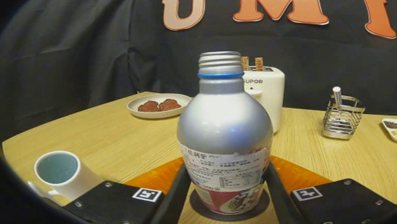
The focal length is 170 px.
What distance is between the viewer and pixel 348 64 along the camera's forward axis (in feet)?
1.366

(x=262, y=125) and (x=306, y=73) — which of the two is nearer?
(x=262, y=125)

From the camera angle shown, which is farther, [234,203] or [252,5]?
[252,5]

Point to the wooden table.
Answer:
(121, 140)

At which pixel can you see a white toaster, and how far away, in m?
[268, 96], 0.319 m

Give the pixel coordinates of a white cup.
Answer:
[63, 173]

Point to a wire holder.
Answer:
(342, 116)

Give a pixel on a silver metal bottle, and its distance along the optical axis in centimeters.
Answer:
(224, 124), 9.3 centimeters

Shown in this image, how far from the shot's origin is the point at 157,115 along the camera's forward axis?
47.3 centimetres

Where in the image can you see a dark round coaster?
(204,212)

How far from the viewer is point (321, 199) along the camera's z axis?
0.192 feet

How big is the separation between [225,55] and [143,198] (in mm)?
107

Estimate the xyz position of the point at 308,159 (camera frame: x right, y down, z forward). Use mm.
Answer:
(199, 106, 254)

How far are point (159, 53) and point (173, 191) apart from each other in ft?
2.945

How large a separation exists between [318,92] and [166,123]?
0.569 meters

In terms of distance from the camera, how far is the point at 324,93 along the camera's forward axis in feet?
1.703

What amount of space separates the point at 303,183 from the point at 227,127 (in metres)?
0.068

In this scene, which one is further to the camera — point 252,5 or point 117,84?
point 117,84

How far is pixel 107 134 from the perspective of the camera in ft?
1.272

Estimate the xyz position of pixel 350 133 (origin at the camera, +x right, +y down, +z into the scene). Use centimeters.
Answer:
(33.4, 6.4, 26.1)

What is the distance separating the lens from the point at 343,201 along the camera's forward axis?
4.9cm

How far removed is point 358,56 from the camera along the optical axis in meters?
0.377

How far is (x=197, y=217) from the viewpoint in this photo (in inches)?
6.66
